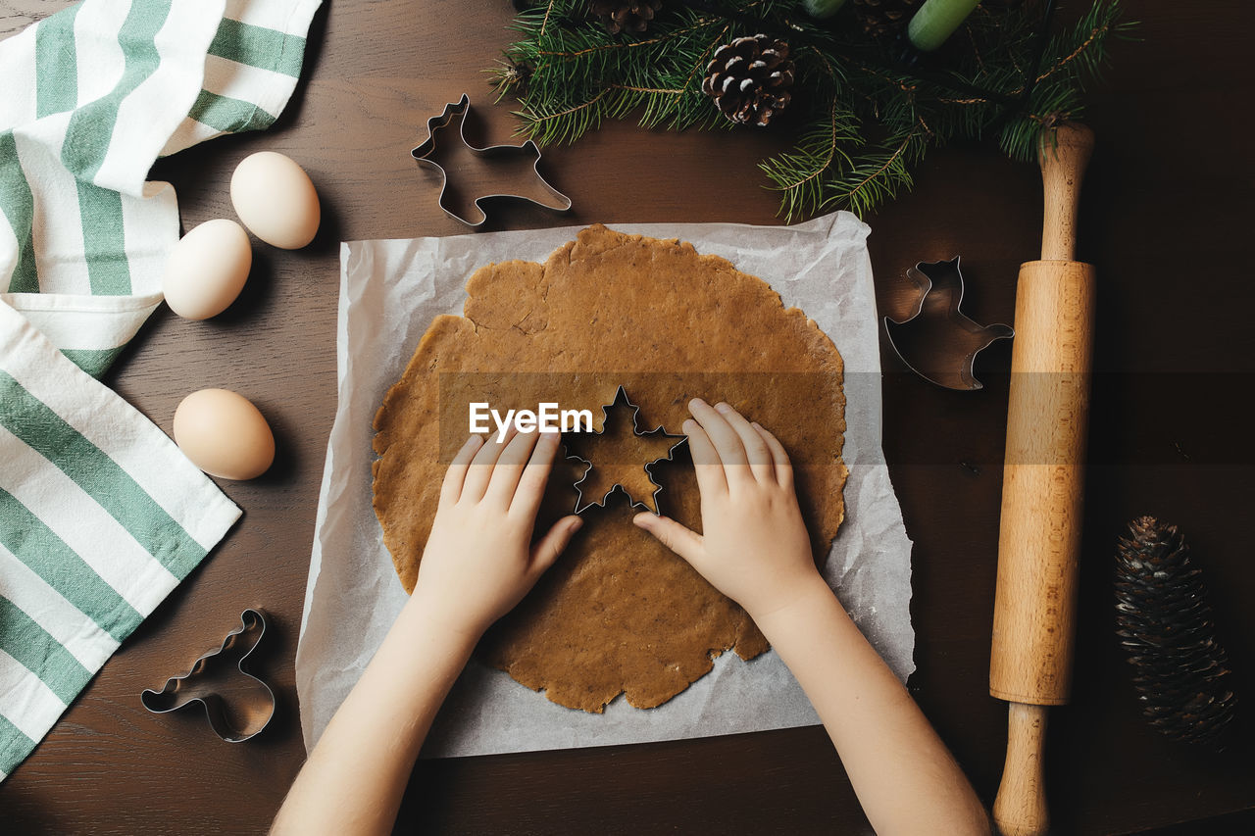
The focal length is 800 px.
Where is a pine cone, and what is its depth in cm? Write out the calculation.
Location: (1171, 635)
Edge pixels: (1138, 519), (1201, 743)
Size in pixels = √((1201 − 1138)² + (743 − 519)²) = 233 px
Real size ≈ 12.1 cm
Distance from the camera = focal length × real size / size in pixels = 800 × 12.1 / 233 = 41.5 cm
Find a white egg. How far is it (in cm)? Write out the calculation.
Location: (224, 434)
Edge pixels: (178, 405), (269, 465)
Size in pixels = √((269 − 178)² + (465 − 405)²) = 109 px
Real size ≈ 5.5 cm
Distance from the camera = focal length × real size / size in pixels = 800 × 5.5 / 109 = 40.4 cm
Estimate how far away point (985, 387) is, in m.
0.447
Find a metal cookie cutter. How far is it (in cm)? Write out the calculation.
Location: (482, 170)
Edge pixels: (424, 143), (568, 209)
Size in pixels = √((568 − 424)² + (209 − 143)²) = 158 px
Real size ≈ 8.7 cm
Distance from the camera = focal length × real size / size in pixels = 800 × 8.7 / 158 = 44.1 cm
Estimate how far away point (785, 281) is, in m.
0.448
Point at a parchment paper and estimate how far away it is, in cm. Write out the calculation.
Location: (492, 694)
Edge pixels: (317, 544), (878, 438)
Size in pixels = √((878 − 317)² + (544 − 438)²) = 571 px
Real size ≈ 30.7 cm
Distance from the camera = focal length × real size / size in pixels = 800 × 30.7 / 571 = 43.0 cm
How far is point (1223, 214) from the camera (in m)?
0.458
